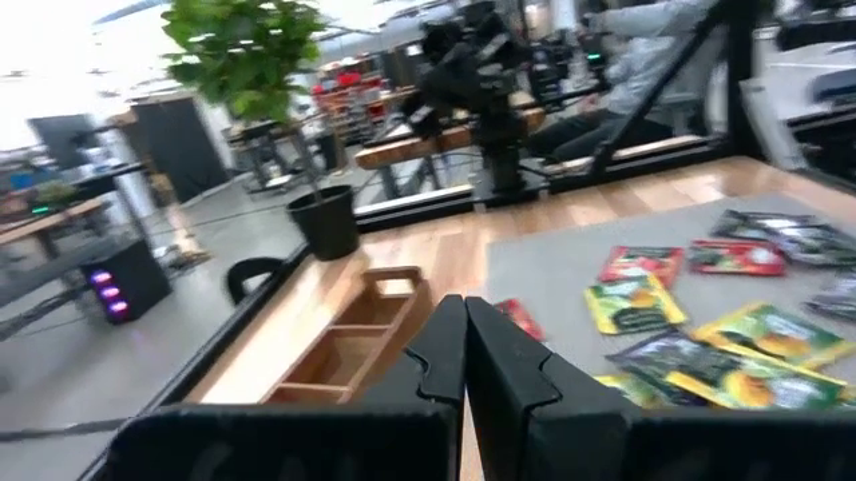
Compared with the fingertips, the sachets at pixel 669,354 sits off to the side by 15.9 cm right.
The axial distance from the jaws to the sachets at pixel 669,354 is 16.6 cm.
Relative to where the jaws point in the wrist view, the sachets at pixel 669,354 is 12.3 cm down.
